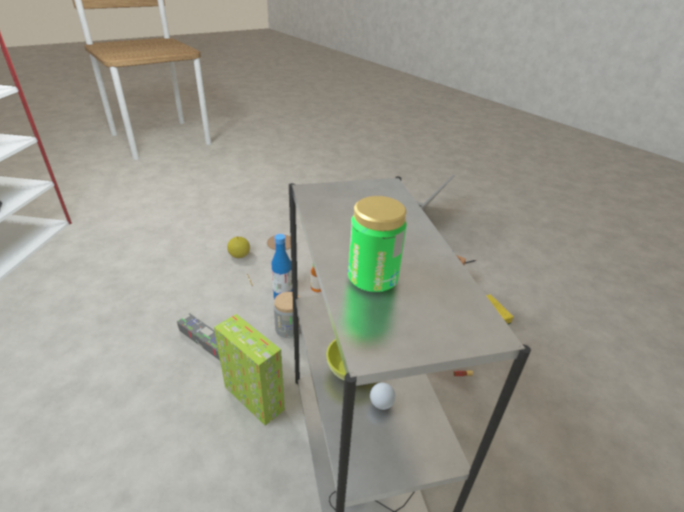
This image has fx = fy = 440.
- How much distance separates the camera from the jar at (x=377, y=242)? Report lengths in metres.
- 0.522 m
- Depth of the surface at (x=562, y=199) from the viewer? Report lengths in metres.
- 2.037 m
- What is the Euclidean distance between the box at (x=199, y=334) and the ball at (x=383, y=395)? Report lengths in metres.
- 0.671 m
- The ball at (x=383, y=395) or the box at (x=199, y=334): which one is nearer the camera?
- The ball
